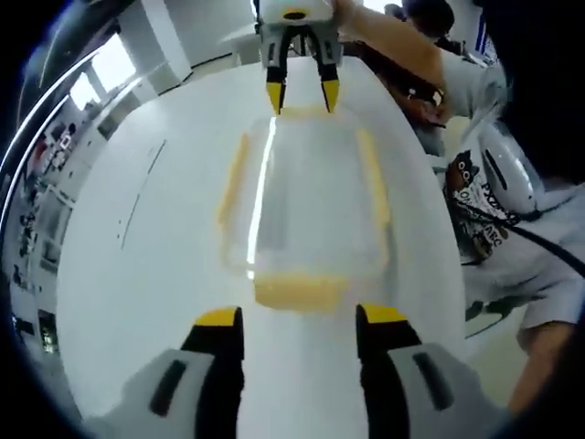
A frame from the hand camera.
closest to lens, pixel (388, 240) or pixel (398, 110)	pixel (388, 240)
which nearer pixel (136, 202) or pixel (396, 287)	pixel (396, 287)
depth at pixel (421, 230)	8 inches
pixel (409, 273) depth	8 inches
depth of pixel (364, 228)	9 inches
